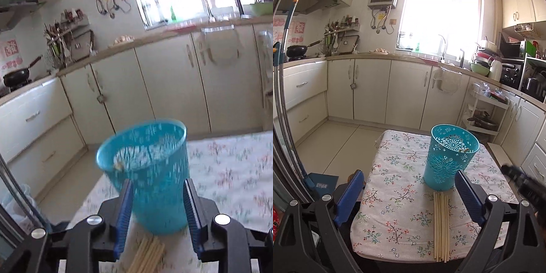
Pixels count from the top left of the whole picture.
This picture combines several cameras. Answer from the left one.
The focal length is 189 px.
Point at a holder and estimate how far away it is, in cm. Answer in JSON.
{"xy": [149, 175], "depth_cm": 21.9}
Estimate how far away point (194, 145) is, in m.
0.510
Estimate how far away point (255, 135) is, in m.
0.463
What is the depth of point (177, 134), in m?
0.293
